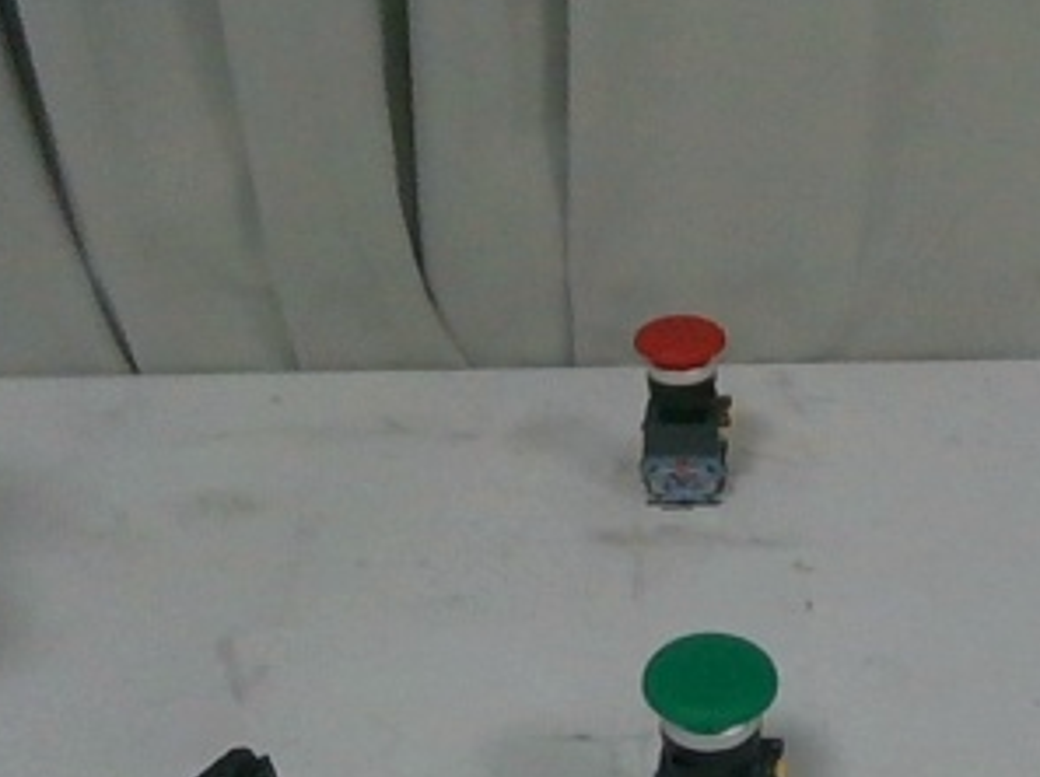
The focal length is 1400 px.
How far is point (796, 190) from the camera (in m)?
0.65
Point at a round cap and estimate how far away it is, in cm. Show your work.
Location: (712, 680)
Opposite edges: (642, 684), (775, 684)
Size in pixels = 775 - 642 = 133 px
Real size ~ 3.8 cm
Distance = focal length * real size / size in pixels = 1400 * 3.8 / 133 = 40.0 cm
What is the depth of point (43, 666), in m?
0.53
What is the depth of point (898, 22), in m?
0.60
